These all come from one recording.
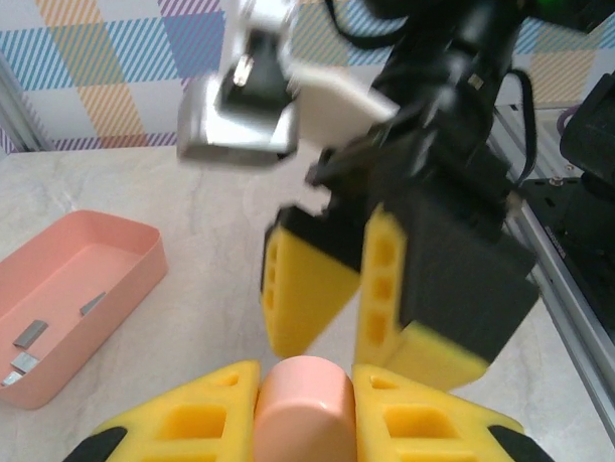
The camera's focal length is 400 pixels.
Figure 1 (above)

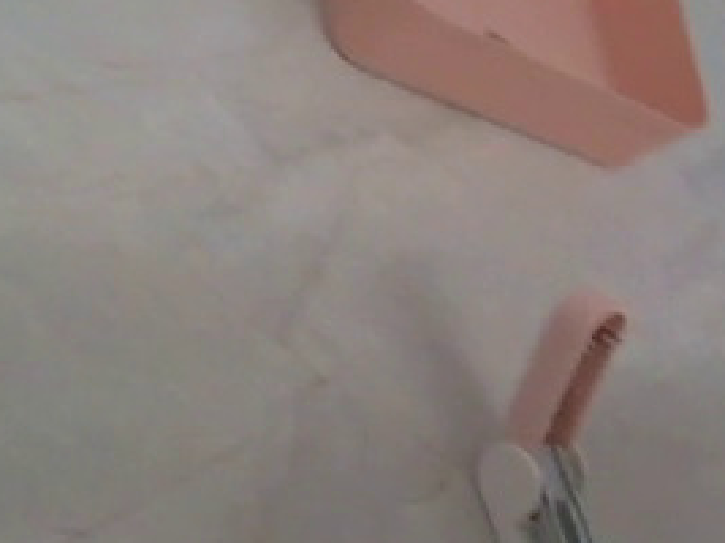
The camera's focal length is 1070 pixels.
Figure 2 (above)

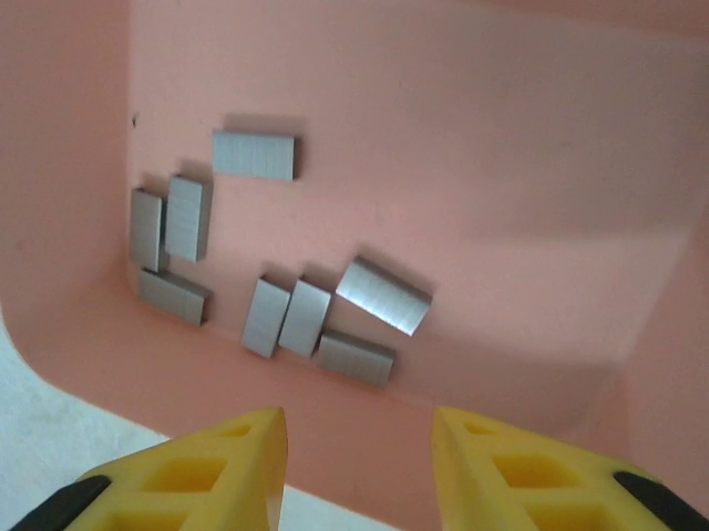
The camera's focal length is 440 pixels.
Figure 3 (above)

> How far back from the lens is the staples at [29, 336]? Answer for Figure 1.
342 millimetres.
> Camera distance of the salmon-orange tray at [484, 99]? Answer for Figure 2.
433 millimetres.
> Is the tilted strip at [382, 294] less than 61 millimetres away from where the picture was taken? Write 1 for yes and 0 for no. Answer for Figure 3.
0
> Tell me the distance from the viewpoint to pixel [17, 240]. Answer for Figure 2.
293 millimetres.
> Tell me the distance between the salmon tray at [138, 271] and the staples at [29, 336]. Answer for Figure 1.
111 millimetres.
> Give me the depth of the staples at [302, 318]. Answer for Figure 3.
145 millimetres.
